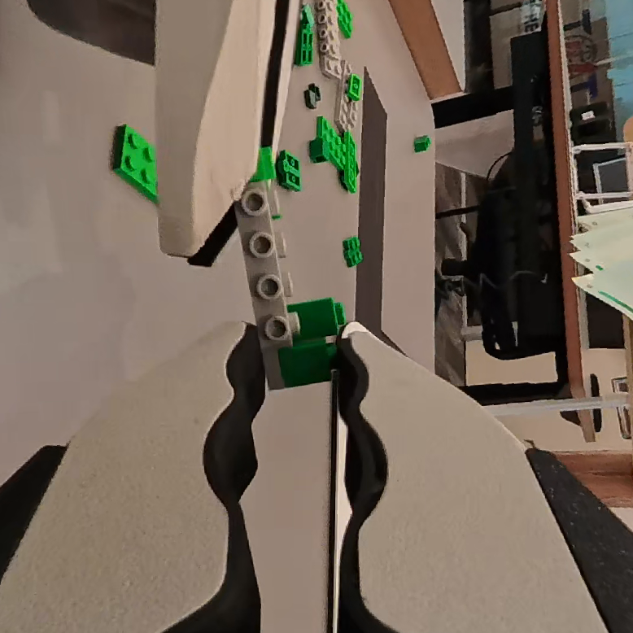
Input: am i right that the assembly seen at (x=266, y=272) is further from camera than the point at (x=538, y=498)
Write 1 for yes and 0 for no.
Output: 1
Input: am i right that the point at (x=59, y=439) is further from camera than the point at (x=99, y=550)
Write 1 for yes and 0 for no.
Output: 1
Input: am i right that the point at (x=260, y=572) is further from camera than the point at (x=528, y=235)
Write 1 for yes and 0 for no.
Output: 0
